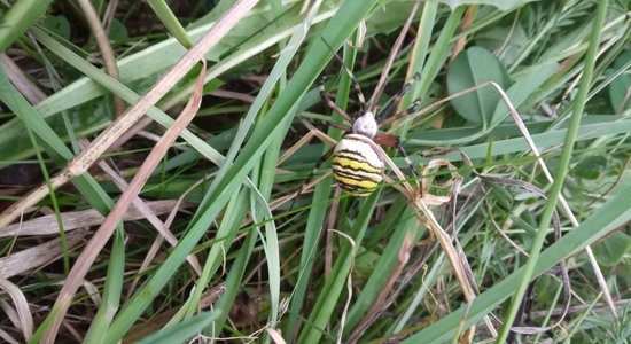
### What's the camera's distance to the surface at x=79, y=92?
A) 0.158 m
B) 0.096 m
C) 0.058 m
A

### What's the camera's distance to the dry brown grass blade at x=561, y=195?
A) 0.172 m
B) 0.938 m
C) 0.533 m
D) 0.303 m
A

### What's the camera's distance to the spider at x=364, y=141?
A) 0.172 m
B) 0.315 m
A

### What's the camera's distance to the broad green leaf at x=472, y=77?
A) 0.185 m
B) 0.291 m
A

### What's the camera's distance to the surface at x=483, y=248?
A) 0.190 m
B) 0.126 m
A

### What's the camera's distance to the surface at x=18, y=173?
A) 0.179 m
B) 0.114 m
A

